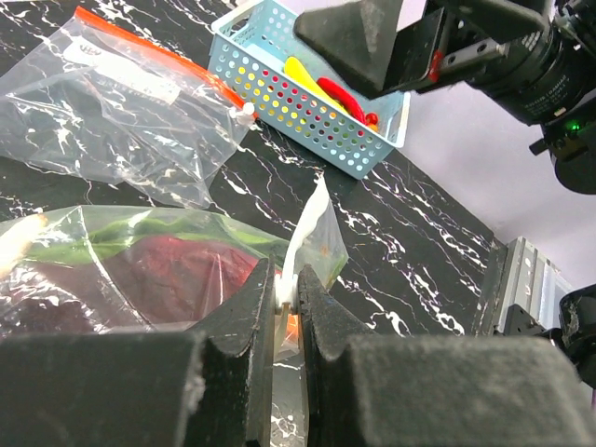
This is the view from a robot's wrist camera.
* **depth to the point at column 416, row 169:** 657 millimeters.
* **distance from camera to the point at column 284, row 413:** 302 millimeters.
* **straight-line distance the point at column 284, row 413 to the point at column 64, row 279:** 211 millimeters.
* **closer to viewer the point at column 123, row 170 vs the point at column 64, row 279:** The point at column 64, row 279.
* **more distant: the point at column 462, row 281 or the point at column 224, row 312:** The point at column 462, row 281.
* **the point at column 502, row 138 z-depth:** 613 millimeters.
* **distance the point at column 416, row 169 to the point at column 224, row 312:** 627 millimeters.
